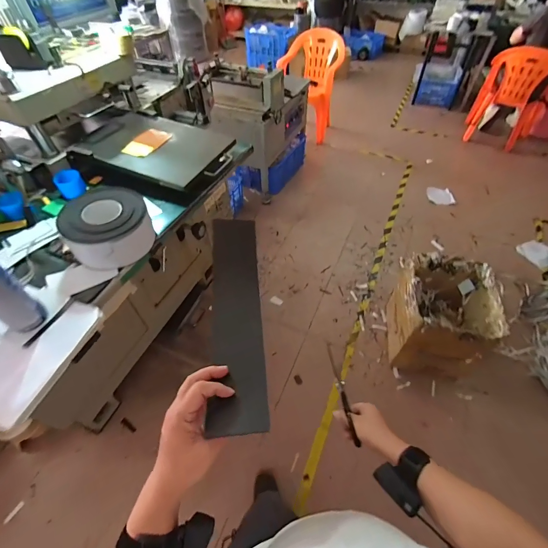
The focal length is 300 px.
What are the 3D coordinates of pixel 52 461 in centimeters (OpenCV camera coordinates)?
(-89.4, 75.8, 120.5)

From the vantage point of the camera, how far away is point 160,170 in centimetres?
85.6

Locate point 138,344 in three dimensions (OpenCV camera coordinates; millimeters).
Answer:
(-626, 325, 1373)

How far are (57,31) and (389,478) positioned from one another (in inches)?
69.01

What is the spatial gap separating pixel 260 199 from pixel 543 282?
6.056 ft

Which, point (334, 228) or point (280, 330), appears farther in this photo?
point (334, 228)

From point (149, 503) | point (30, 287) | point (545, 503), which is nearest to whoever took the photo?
point (149, 503)

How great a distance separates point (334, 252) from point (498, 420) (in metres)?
1.163

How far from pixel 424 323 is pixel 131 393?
131.6 centimetres

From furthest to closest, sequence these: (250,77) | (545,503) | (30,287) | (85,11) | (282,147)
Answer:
(282,147)
(250,77)
(85,11)
(545,503)
(30,287)

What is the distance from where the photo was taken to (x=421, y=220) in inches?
81.11

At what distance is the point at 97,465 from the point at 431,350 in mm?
1487

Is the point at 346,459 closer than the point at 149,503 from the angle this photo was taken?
No

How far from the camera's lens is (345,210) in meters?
2.251

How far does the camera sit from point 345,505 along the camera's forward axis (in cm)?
115.0

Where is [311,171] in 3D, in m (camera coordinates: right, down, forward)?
(0.315, -0.859, 2.505)

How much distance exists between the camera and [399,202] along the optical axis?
225.1cm

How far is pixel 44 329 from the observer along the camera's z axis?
0.571m

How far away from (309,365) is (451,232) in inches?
53.44

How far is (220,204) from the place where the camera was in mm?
1656

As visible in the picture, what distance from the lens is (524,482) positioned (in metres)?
1.150

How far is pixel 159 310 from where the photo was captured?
1.418 m

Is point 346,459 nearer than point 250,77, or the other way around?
point 346,459
